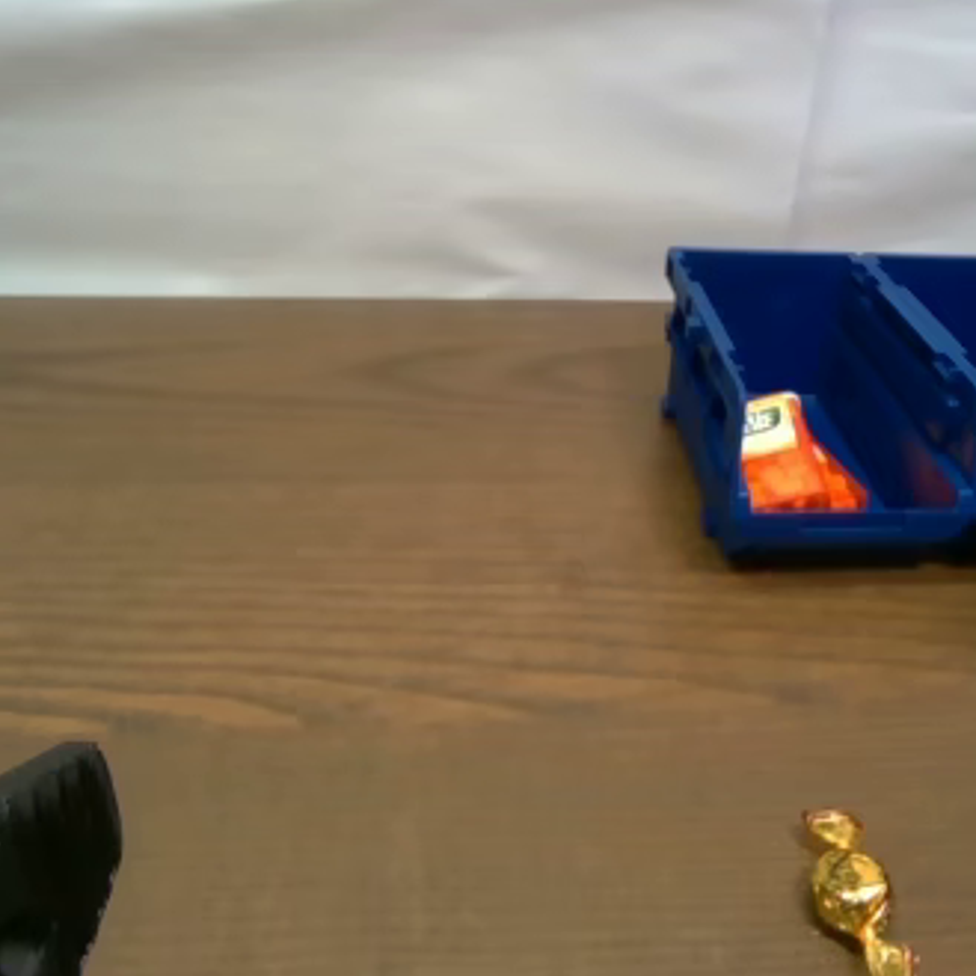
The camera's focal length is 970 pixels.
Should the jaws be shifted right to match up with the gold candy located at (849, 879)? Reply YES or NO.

YES

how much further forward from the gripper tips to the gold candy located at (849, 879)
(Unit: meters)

Approximately 0.117 meters.

